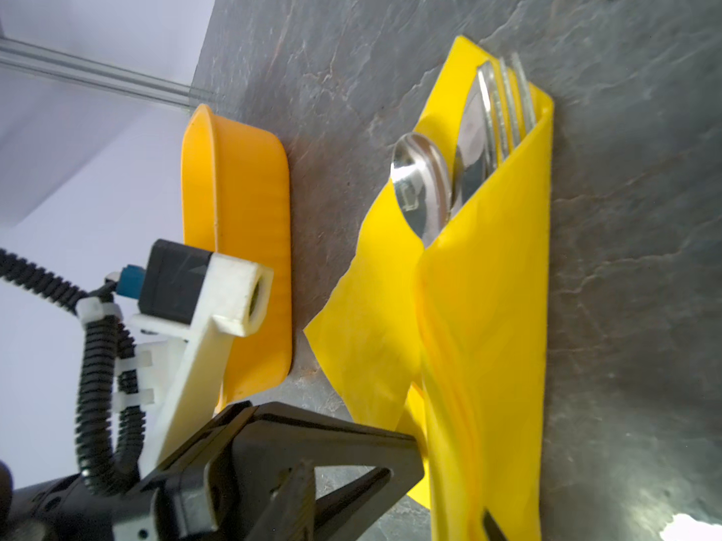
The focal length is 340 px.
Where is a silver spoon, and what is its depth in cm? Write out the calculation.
Position in the image: (418, 165)
Edges: (395, 195), (450, 181)
Size in the image = √((450 - 395)² + (195 - 181)²) = 57 px
Actual size ≈ 2.7 cm
Distance = focal length × actual size / size in the image = 340 × 2.7 / 57 = 16.1 cm
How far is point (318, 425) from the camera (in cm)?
15.9
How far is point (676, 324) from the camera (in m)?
0.096
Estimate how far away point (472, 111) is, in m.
0.139
